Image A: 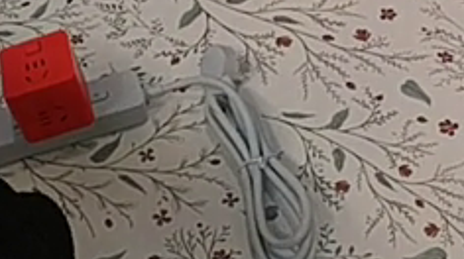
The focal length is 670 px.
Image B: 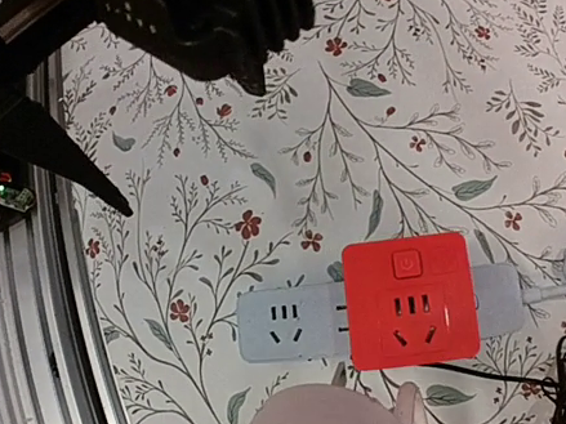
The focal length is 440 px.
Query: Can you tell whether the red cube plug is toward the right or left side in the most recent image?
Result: right
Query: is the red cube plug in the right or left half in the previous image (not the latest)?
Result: left
